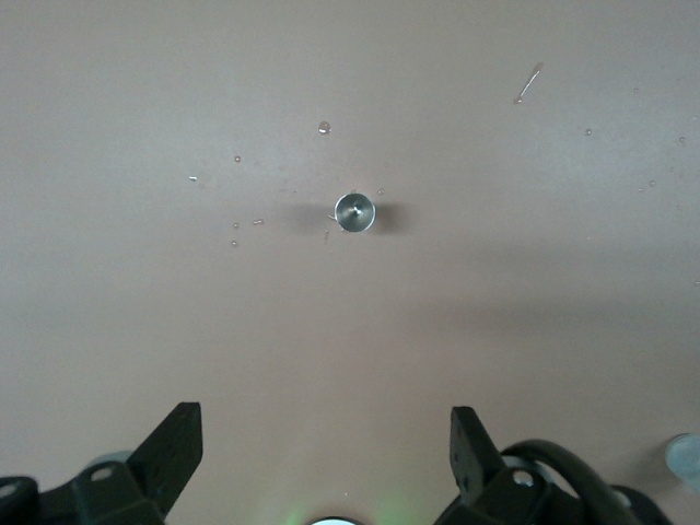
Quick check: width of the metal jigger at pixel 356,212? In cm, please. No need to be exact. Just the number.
5
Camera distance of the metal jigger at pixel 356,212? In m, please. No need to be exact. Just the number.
0.53
